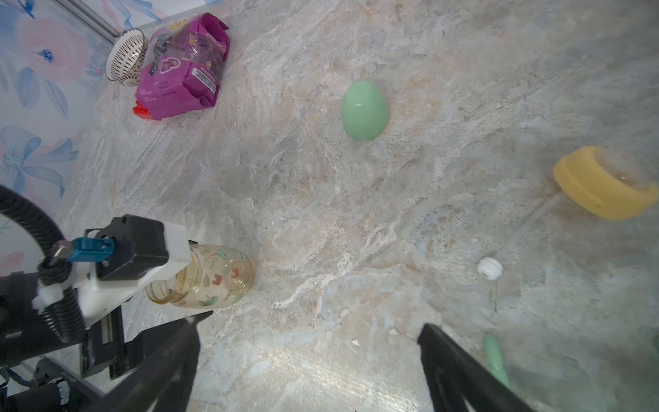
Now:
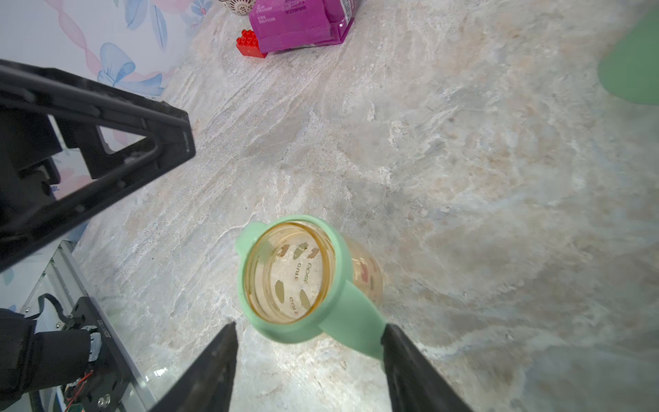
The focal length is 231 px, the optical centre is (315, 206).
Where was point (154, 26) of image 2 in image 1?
[51, 99]
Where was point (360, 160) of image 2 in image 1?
[235, 195]
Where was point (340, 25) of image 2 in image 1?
[208, 94]
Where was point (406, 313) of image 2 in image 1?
[269, 285]
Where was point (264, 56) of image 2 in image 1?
[159, 119]
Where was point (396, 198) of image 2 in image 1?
[257, 217]
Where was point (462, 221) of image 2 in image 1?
[291, 223]
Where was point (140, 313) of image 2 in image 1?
hidden
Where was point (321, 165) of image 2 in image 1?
[212, 203]
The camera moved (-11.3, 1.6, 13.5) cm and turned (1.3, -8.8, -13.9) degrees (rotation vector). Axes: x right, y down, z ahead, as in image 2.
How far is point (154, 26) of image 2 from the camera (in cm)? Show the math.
Match in image 1: (51, 99)
Lens distortion: small, but non-square pixels can throw off triangulation
Depth: about 54.1 cm
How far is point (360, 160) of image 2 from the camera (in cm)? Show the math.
Match in image 1: (235, 195)
Lens distortion: small
Corrected for the turn = (235, 195) rotated by (-1.3, 8.8, 13.9) degrees = (277, 187)
Parallax in x = 277 - 360 = -83 px
Pixels from centre = 277 - 315 = -38 px
Depth = (focal length * move right - pixels from centre * move ahead) / parallax = (231 * (-11.3) - (-38) * 13.5) / (-83) = (-2610.3 - (-513)) / (-83) = -2097.3 / (-83) = 25.3 cm
